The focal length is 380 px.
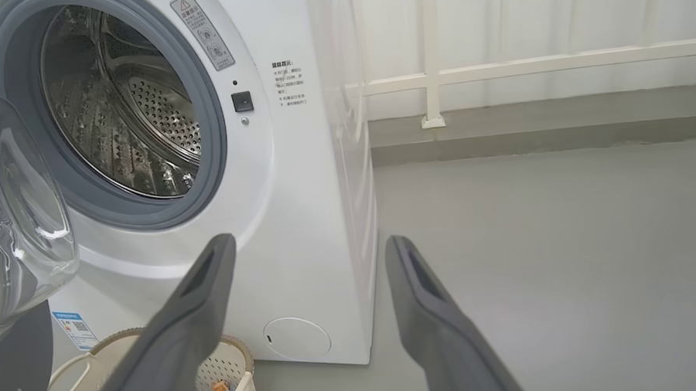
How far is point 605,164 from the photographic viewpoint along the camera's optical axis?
3.496 ft

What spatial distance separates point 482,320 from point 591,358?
15.2 centimetres

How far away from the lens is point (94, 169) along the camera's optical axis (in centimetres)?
53.9

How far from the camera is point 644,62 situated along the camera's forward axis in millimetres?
1175

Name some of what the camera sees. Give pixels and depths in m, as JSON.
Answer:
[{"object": "white railing", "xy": [539, 60], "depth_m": 1.113}]

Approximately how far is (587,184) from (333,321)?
77.6 cm

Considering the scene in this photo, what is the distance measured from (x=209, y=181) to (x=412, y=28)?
85.7cm

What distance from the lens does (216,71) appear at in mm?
383

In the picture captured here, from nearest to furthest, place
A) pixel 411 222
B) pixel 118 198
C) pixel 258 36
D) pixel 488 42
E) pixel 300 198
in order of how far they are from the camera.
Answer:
1. pixel 258 36
2. pixel 300 198
3. pixel 118 198
4. pixel 411 222
5. pixel 488 42

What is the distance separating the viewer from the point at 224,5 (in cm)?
33.3

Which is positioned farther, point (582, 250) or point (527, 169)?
point (527, 169)

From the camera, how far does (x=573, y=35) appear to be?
1.079 m

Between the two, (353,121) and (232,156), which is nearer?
(232,156)

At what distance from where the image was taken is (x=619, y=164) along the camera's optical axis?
1048 mm

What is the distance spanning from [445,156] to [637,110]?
0.533m

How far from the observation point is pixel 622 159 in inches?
42.35

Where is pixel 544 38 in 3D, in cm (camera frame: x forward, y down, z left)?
(110.3, -43.5, -54.0)

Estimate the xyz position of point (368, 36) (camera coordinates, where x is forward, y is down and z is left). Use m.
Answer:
(1.089, -0.453, -0.056)
